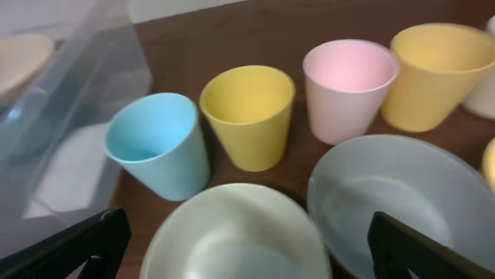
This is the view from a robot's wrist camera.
The in-plane displacement between the gripper axis and the white bowl near column 236, row 233 amounts to 0.01m to the left and 0.09m down.
Relative to the gripper, the grey bowl near column 402, row 194 is on the right.
In the gripper's forward direction, the gap from the tips to the grey bowl near column 402, row 194 measures 0.11m.
The separation between the fingertips and the blue cup near column 158, row 143 measures 0.18m.
